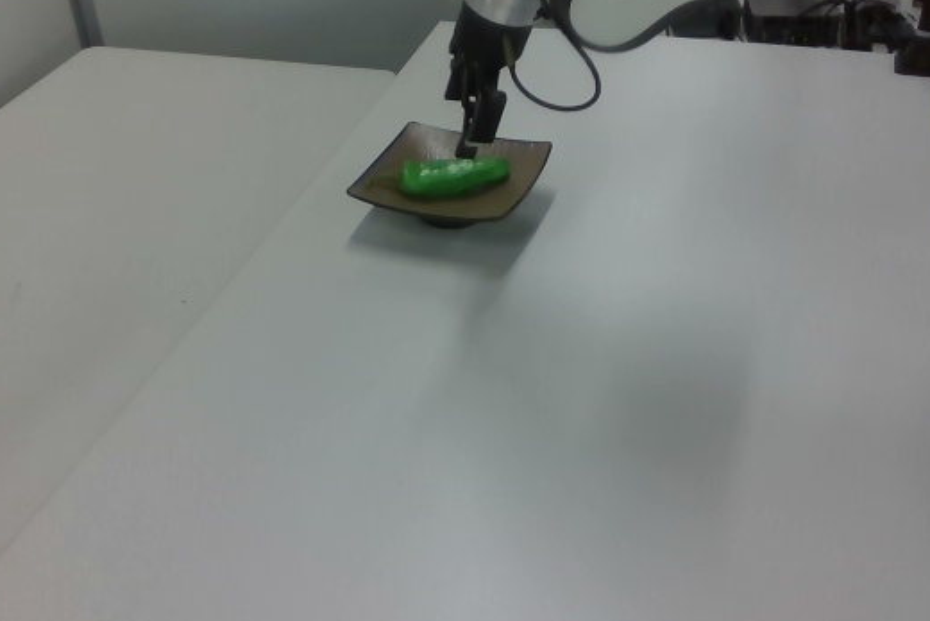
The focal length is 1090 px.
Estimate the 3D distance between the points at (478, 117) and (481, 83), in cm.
3.5
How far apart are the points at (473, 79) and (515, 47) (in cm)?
6.1
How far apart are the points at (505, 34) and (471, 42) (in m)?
0.034
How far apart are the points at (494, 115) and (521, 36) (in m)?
0.081
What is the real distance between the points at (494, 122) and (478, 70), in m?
0.055
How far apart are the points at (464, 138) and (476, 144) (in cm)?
1.5
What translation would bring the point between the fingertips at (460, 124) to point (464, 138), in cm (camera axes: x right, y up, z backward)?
0.0, -2.4, 5.1
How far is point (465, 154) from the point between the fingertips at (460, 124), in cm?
5.8
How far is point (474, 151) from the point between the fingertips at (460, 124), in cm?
5.9
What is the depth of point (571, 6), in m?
0.920
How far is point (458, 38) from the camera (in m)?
1.096
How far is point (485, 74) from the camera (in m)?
1.102
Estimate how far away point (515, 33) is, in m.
1.066
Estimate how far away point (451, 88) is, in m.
1.221
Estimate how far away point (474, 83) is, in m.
1.119
